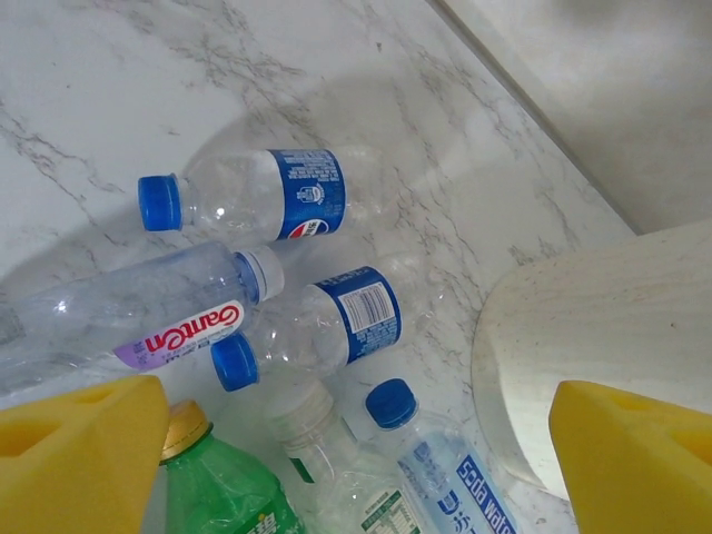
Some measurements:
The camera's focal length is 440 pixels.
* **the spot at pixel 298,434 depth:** 25.3 cm
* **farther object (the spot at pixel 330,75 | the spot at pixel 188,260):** The spot at pixel 330,75
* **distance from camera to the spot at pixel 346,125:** 35.2 cm
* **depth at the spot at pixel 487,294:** 41.3 cm
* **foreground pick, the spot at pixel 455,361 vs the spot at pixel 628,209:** The spot at pixel 455,361
